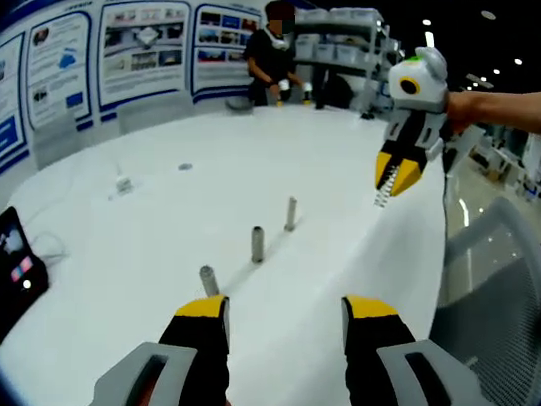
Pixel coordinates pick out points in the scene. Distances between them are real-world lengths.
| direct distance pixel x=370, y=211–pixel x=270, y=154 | 33.2 cm |
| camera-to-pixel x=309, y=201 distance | 41.1 cm |
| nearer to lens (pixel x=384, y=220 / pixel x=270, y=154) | Pixel x=384, y=220 |
